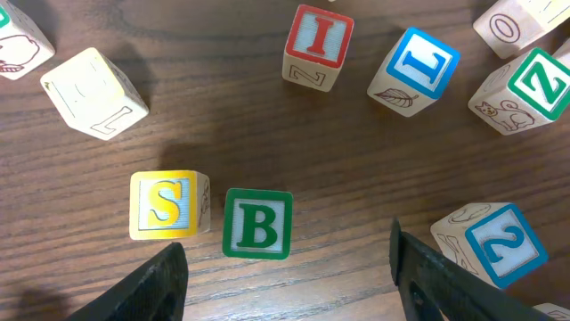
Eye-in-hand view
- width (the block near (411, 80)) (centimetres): 3.2
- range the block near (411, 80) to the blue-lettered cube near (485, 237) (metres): 0.081
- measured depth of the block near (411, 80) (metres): 0.141
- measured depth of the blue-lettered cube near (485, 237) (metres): 0.131
